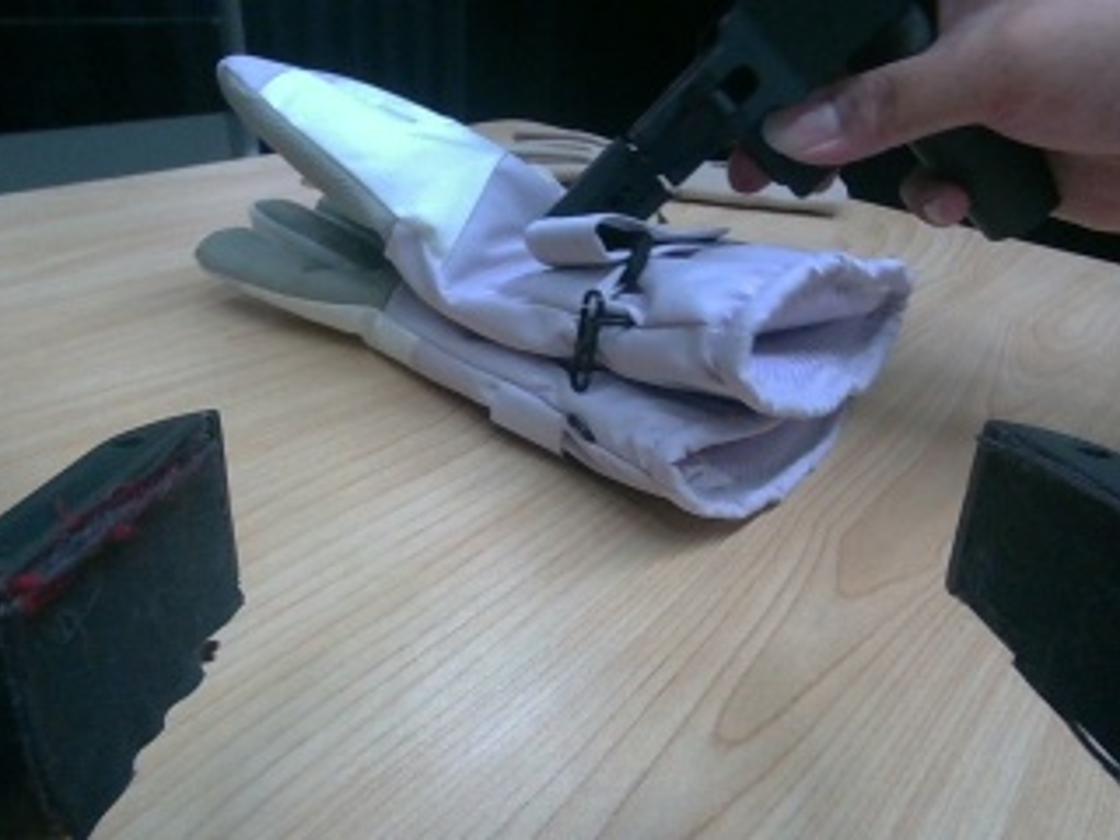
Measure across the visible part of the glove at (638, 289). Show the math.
Actual size ≈ 20.2 cm
Opposite edges: (309, 180), (876, 369)
Size in pixels = √((876 - 309)² + (369 - 180)²) = 598 px
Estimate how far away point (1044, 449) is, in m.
0.08
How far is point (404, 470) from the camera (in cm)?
22.3
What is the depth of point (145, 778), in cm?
13.8
